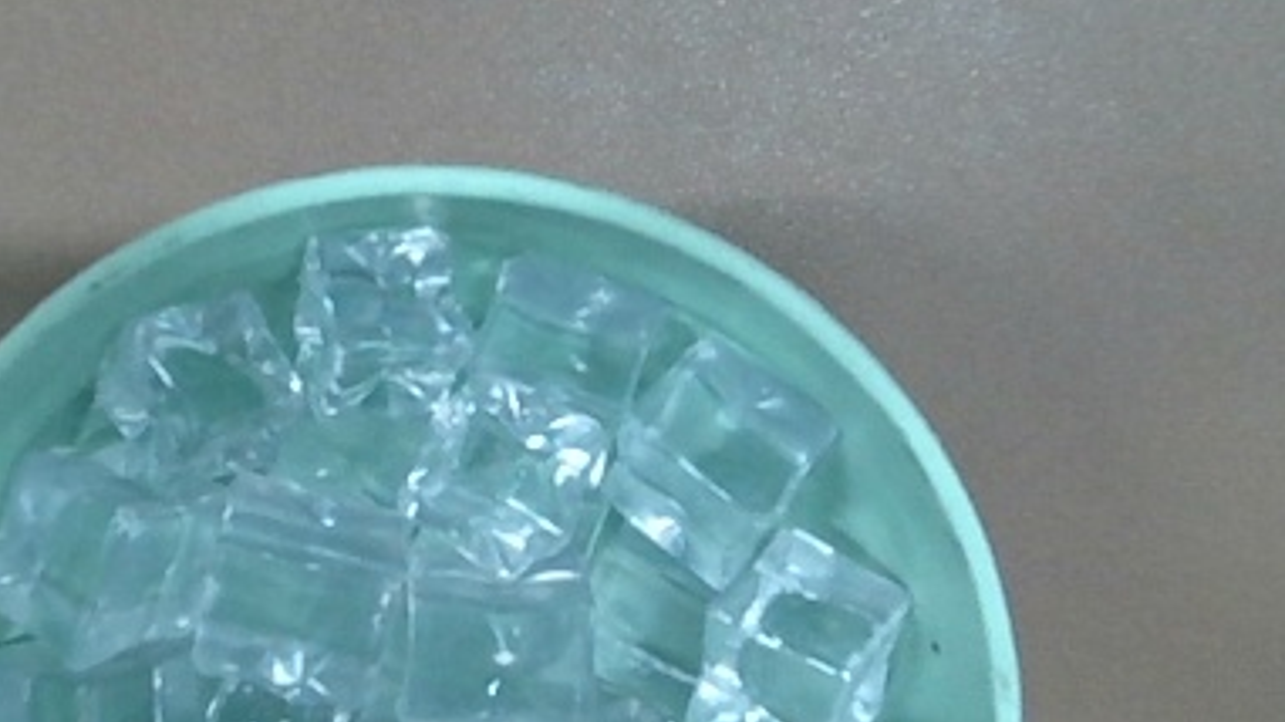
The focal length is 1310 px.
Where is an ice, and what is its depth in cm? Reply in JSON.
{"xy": [801, 639], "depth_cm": 16.8}
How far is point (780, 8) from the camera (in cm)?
19.0
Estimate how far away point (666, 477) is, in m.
0.171
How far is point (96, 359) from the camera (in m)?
0.159
